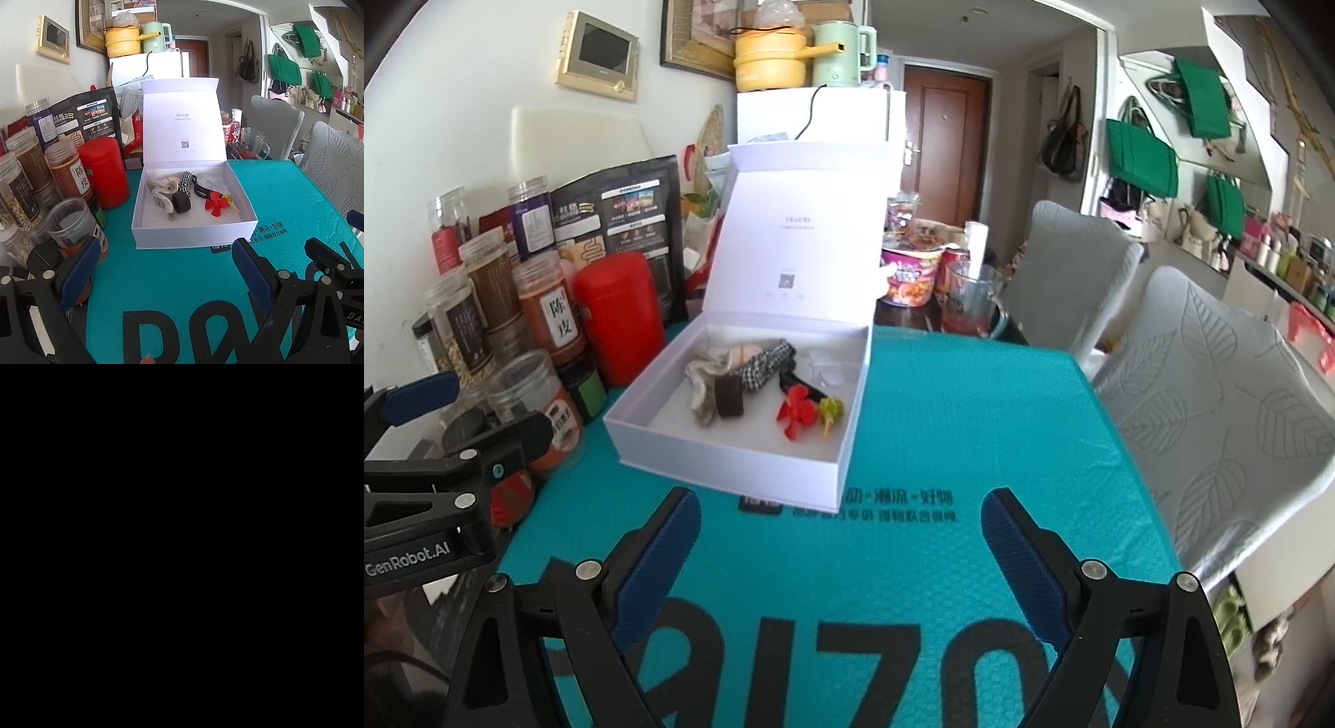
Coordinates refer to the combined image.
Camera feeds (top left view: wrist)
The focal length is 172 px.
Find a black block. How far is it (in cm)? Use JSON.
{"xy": [182, 203], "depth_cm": 34.9}
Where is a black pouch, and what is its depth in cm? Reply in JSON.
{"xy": [87, 117], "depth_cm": 38.1}
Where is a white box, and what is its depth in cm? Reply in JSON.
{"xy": [193, 234], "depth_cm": 27.6}
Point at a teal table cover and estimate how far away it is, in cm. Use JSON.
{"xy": [171, 280], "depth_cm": 25.1}
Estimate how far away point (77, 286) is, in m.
0.072
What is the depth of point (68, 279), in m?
0.065
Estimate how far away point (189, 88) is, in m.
0.438
